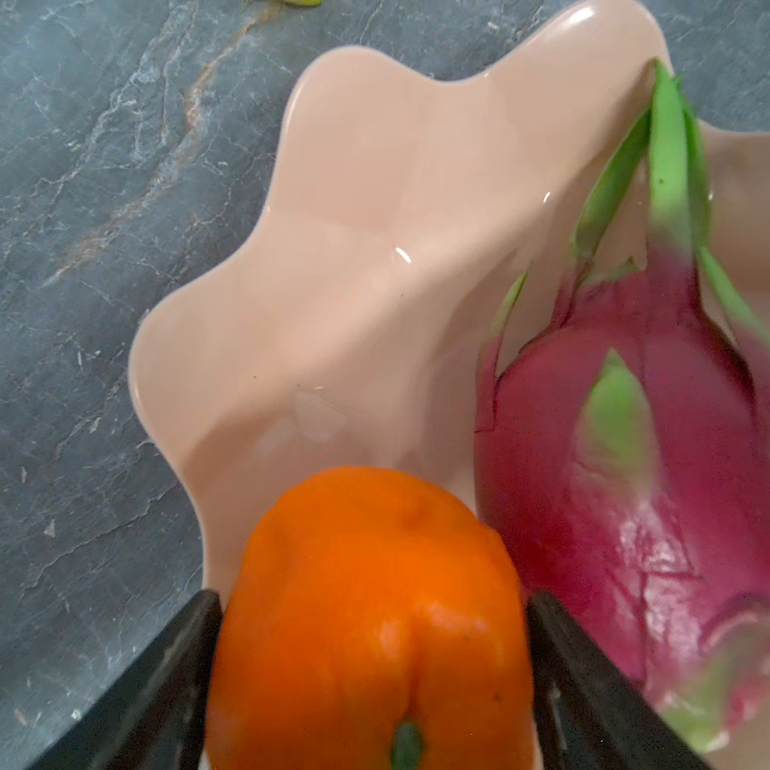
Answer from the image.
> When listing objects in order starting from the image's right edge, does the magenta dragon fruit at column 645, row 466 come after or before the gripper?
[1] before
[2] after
1
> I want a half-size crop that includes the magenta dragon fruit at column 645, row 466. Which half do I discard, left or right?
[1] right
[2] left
2
